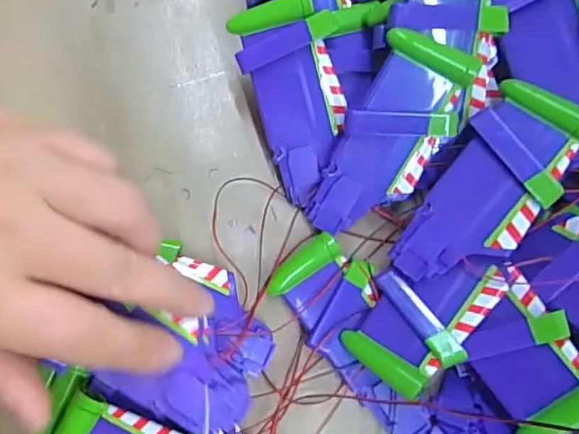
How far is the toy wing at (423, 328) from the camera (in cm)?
21.4
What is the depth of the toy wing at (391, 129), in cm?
22.1
